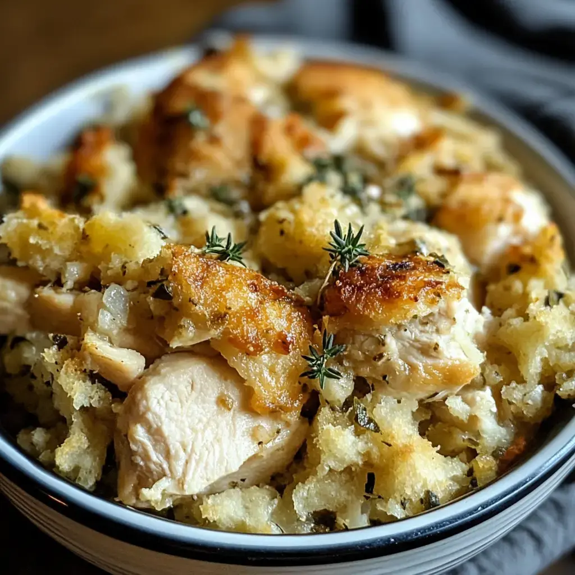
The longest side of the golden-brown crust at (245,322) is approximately 5.0 cm.
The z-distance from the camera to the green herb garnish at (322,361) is 26.7 cm.
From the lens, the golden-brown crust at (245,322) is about 27.0 cm away.
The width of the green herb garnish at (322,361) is 1.1 cm.
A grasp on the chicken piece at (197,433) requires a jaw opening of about 4.8 cm.
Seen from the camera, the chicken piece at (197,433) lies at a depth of 26.7 cm.
